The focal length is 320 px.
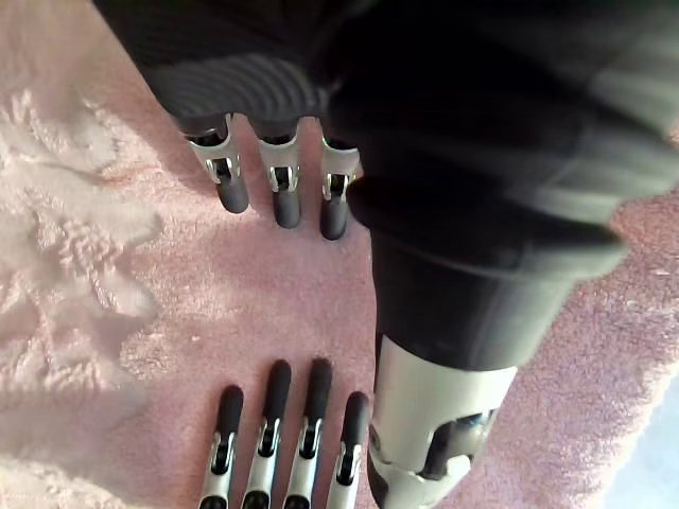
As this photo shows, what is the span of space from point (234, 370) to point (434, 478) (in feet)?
0.518

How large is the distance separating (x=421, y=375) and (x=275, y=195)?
5.42 inches

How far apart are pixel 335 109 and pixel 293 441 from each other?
184 millimetres

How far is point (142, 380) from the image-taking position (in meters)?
0.205

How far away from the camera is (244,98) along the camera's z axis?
89mm

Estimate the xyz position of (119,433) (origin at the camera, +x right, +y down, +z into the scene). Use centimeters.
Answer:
(-14.3, 10.6, 19.9)

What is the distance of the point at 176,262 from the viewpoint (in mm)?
194

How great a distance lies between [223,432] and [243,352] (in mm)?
48

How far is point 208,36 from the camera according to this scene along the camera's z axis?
65 millimetres

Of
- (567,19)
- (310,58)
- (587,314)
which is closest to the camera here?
(567,19)

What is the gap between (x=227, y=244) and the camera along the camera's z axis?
19.3cm

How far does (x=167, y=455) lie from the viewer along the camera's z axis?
0.646 feet

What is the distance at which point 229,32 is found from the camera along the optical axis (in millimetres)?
62

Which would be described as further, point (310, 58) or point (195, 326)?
point (195, 326)

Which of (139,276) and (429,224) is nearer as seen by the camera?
(429,224)

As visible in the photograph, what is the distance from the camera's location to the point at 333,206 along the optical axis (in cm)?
16.3

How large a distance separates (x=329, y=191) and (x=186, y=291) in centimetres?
11.0

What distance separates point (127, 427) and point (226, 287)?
10.7 cm

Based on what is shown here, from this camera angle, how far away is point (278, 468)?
0.606 feet

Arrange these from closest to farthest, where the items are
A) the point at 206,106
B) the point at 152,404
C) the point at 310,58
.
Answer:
the point at 310,58 < the point at 206,106 < the point at 152,404

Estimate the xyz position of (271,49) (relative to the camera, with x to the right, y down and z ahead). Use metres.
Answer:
(-0.016, -0.044, 0.066)

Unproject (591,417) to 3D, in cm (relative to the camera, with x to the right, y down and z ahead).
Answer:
(13.3, 8.5, 17.5)

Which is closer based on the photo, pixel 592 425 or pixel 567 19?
pixel 567 19
